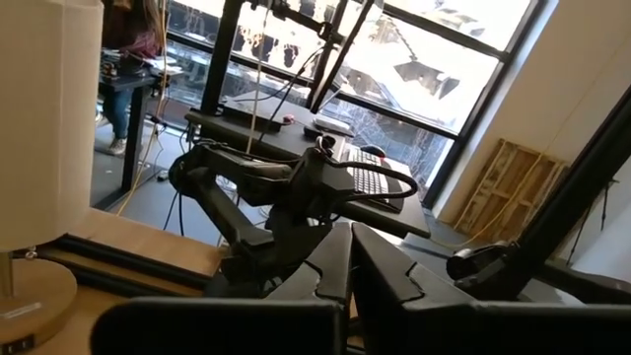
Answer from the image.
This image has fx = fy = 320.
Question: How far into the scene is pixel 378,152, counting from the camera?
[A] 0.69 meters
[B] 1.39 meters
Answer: B

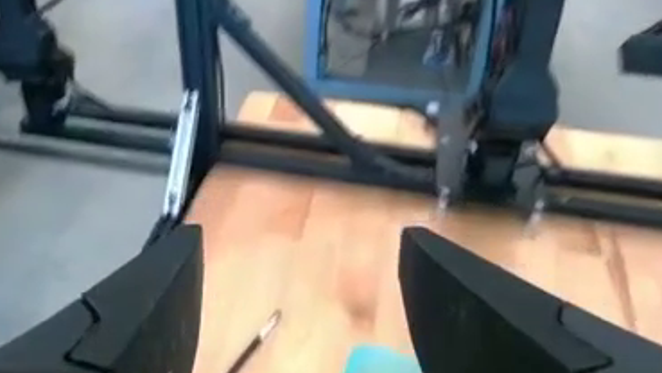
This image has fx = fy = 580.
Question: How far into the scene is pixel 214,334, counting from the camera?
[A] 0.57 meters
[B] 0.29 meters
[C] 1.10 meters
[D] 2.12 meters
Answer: A

